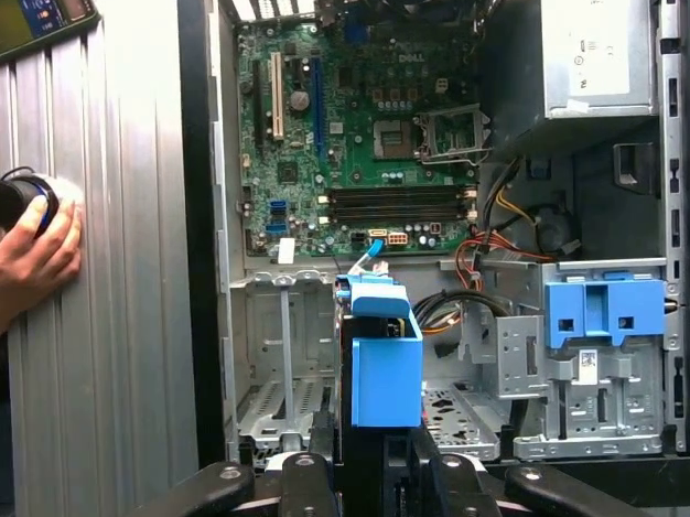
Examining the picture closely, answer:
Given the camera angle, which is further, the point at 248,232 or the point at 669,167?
the point at 248,232

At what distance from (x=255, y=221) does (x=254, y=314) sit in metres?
0.101

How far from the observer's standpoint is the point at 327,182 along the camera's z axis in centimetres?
45.3

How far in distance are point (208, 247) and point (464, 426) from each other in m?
0.255

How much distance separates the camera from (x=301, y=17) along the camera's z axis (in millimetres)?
443

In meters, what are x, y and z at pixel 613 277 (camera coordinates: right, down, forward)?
(0.191, 0.013, 0.308)

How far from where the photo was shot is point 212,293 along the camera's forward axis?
0.982 ft

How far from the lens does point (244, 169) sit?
0.453 meters

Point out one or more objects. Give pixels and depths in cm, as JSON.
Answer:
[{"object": "blue latch", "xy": [603, 313], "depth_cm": 30.7}]

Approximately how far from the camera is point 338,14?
1.386ft

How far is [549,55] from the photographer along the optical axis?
313 mm

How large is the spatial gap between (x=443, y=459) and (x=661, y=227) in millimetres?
292

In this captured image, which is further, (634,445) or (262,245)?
(262,245)

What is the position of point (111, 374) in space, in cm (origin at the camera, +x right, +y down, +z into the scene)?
(-25.8, 12.8, 47.6)

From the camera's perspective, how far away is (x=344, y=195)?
449 millimetres

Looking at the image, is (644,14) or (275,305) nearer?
(644,14)

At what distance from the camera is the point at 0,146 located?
1.554 ft

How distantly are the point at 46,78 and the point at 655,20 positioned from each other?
1.883 ft
